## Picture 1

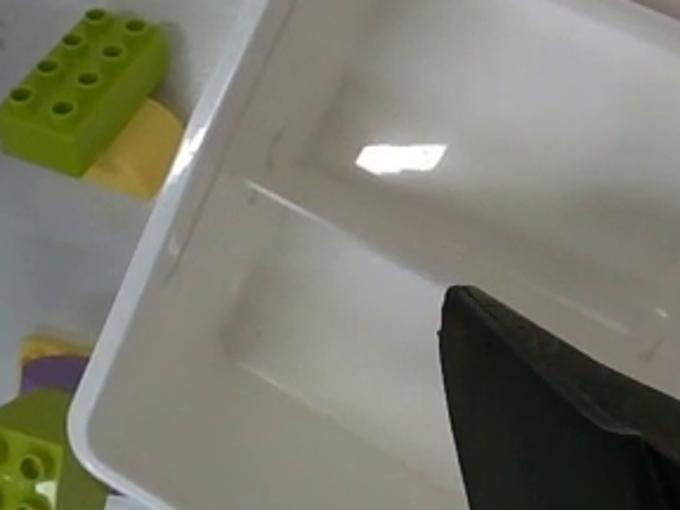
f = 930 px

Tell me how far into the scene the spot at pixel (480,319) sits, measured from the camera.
~13.1 centimetres
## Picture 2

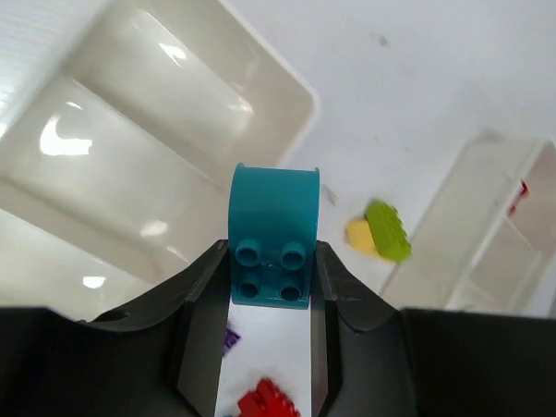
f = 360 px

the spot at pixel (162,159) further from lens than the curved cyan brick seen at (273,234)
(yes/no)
Yes
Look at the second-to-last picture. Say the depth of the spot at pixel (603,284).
~31.0 centimetres
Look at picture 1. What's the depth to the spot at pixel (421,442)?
~33.4 centimetres
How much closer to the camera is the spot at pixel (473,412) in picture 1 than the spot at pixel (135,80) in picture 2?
14.7 centimetres
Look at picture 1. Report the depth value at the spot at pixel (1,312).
~36.9 centimetres
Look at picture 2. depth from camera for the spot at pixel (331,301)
~8.5 centimetres
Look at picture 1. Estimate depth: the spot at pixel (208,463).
~28.4 centimetres
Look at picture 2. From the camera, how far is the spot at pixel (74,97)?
~26.4 centimetres
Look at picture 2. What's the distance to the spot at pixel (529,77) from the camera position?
~48.7 centimetres
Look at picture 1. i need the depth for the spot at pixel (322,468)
~31.1 centimetres
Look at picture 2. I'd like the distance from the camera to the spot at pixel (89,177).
~28.0 centimetres
